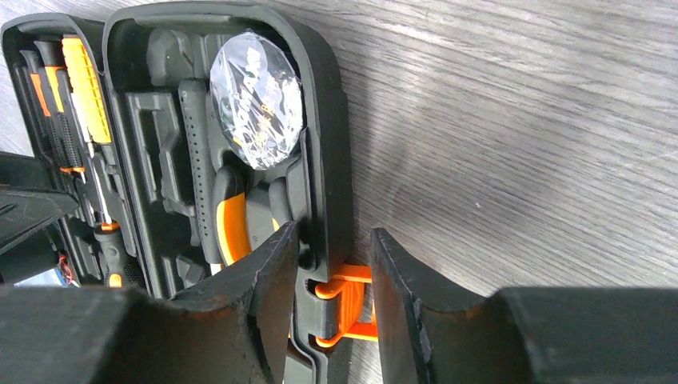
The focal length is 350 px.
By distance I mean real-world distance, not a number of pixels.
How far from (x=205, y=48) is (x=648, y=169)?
7.41 inches

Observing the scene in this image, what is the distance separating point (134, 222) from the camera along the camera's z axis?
228 millimetres

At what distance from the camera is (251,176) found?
0.180 metres

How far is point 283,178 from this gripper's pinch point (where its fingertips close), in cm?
3.3

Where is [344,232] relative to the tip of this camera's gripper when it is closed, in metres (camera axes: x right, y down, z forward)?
(0.005, 0.000, 0.003)

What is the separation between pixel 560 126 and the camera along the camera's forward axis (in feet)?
0.362

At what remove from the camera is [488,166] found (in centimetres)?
12.7

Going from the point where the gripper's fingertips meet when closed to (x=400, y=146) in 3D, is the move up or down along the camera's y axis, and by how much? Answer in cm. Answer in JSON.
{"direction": "up", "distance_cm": 3.6}

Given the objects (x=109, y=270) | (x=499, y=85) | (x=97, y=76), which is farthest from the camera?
(x=109, y=270)

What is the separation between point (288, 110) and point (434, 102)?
0.056 metres

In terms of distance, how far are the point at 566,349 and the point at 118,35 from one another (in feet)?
0.721

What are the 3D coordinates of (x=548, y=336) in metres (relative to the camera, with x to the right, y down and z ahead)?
(0.019, 0.013, 0.031)

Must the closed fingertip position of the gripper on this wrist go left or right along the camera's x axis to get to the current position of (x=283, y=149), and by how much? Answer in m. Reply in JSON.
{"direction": "left", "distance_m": 0.020}

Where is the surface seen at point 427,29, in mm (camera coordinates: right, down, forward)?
(31, -59, 123)

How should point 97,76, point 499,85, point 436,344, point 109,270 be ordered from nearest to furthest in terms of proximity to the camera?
point 436,344 → point 499,85 → point 97,76 → point 109,270

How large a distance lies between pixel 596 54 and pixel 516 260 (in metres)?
0.074

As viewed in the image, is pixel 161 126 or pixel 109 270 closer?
pixel 161 126

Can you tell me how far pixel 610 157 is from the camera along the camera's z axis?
0.347 feet

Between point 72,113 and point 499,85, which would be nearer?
point 499,85

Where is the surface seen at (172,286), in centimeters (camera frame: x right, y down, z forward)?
(-11.8, 6.5, 24.1)

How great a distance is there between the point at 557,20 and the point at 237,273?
0.385 ft

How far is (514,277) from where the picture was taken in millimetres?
134

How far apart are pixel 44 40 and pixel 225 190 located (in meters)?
0.196

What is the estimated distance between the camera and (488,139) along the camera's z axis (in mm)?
124

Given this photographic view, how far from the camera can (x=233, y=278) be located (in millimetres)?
86

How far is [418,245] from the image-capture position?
0.153 meters
